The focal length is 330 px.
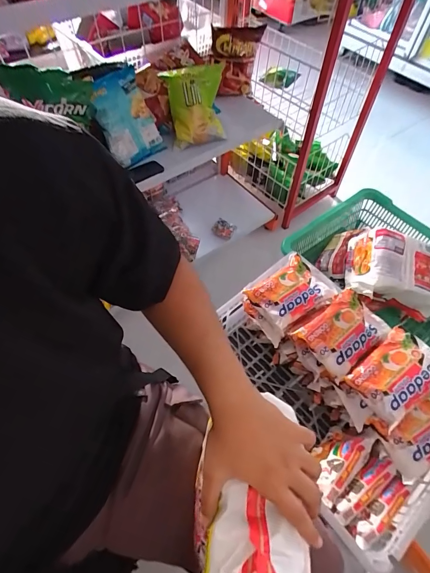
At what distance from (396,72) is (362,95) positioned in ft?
4.089

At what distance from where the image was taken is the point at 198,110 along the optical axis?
0.936 meters

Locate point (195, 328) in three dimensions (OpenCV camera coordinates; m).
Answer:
(-0.021, 0.047, 0.372)

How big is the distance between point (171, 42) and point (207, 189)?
63.9 centimetres

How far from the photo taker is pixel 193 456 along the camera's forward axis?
1.441 feet

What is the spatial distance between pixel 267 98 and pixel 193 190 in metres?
0.509

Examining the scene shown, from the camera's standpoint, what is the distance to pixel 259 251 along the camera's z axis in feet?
4.712

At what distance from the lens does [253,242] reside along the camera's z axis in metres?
1.428

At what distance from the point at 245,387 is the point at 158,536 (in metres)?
0.225

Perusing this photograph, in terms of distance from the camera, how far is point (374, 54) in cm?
192.5

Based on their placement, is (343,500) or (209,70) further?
(209,70)

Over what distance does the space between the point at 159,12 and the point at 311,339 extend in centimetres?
106.1

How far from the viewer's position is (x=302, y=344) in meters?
0.600

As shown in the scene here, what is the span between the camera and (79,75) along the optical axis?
2.644ft

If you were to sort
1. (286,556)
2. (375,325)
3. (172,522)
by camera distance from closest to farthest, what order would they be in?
(286,556) < (172,522) < (375,325)

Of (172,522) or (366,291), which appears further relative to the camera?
(366,291)

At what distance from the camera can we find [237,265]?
1.512 m

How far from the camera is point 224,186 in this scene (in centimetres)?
154.7

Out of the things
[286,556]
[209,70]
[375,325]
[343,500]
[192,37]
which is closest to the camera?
[286,556]

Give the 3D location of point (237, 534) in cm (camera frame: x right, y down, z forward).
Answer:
(2.1, 23.2, 30.9)

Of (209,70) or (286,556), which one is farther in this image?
(209,70)

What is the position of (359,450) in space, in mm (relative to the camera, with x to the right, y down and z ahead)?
(237, 270, 544)

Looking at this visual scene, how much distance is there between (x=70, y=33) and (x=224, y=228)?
785 mm
